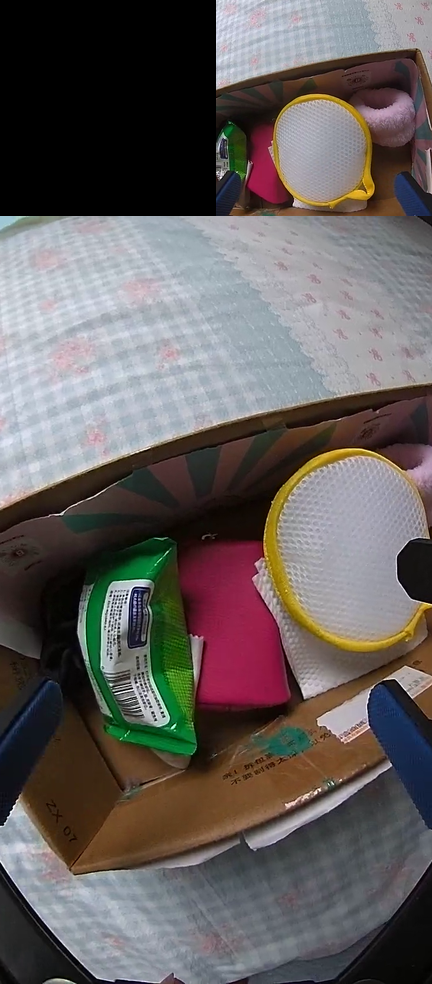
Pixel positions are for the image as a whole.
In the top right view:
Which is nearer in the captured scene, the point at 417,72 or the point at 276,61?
the point at 417,72

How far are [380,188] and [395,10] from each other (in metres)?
0.238

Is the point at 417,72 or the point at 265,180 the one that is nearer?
the point at 417,72

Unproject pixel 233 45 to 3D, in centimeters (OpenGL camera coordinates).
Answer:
(-16.2, 11.6, -28.7)

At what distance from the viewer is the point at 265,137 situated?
20.0cm

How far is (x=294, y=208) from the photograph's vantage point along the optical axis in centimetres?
19.3

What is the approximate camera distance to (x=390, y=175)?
18.8 cm

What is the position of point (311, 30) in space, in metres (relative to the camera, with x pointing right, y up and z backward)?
(-0.018, 0.114, -0.249)

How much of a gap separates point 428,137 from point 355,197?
83 millimetres

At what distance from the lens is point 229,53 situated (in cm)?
28.7

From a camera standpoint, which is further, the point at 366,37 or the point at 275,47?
the point at 275,47

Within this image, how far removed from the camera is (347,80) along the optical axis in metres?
0.163

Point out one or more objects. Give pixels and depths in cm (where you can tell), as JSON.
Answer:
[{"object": "yellow-rimmed white mesh pouch", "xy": [322, 147]}, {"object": "magenta cloth", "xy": [263, 160], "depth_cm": 19.4}, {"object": "pink fluffy ring", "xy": [387, 118]}]

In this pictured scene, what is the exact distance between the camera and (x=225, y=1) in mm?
319

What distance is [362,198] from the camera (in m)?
0.147

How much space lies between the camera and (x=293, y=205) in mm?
197

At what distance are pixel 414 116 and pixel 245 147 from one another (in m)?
0.196

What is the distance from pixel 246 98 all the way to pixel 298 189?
110mm
